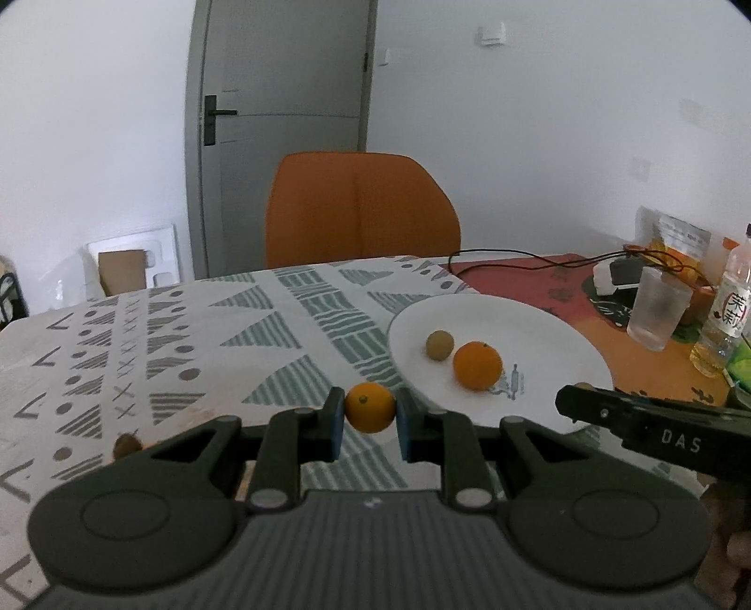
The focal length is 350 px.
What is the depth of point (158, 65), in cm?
100.8
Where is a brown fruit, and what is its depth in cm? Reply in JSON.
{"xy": [125, 445], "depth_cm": 17.7}
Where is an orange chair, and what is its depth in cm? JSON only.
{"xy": [359, 207], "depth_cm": 79.0}
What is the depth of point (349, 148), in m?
1.62
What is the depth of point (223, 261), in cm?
157.4
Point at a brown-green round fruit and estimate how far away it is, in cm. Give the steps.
Location: (440, 345)
Opposite edges: (439, 330), (439, 361)
Apparent span = 361 - 330 = 31 px
Physical span ≈ 2.8 cm
Distance from the camera = focal length × physical span / apparent span = 350 × 2.8 / 31 = 31.6 cm
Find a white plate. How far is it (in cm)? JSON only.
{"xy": [554, 329], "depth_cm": 33.1}
